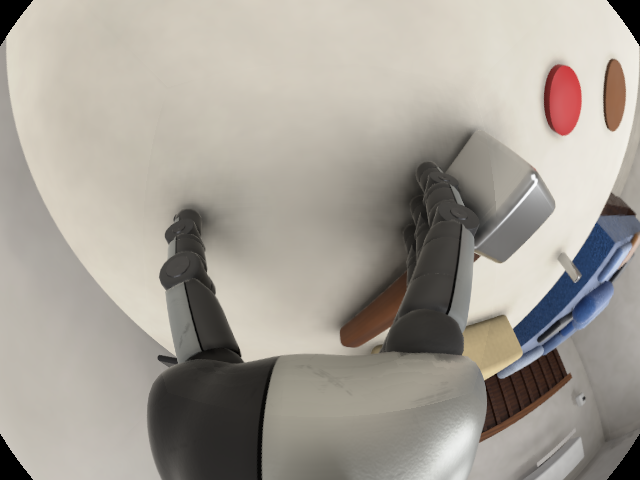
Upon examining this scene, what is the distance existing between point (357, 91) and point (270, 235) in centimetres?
10.5

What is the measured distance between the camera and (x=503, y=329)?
0.876ft

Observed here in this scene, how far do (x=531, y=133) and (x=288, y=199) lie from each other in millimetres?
186

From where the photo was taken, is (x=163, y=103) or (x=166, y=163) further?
(x=166, y=163)

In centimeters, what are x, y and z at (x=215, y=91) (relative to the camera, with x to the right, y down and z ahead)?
(-5.3, -7.5, 8.8)

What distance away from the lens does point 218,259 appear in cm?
16.3

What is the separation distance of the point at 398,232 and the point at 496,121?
107mm

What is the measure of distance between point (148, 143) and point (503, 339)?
481 mm

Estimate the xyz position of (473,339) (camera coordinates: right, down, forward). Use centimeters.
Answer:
(23.6, 15.3, 26.7)

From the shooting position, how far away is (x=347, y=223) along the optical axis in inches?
5.83

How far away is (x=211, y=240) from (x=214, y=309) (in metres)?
0.090

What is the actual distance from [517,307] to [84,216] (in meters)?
0.621

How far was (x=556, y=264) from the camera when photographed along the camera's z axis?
0.721 ft

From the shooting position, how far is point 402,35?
7.3cm

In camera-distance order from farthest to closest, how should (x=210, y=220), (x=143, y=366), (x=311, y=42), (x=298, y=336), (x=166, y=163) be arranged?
1. (x=143, y=366)
2. (x=298, y=336)
3. (x=210, y=220)
4. (x=166, y=163)
5. (x=311, y=42)

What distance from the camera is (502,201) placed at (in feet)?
0.257

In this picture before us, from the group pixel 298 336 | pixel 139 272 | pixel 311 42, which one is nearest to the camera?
pixel 311 42

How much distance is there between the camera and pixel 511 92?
84 millimetres

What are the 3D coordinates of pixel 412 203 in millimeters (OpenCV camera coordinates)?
(58, -23, 131)

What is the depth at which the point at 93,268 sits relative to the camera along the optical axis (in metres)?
0.165

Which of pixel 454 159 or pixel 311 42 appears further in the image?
pixel 454 159

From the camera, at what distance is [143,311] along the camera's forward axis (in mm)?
218

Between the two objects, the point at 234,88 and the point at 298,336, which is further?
the point at 298,336
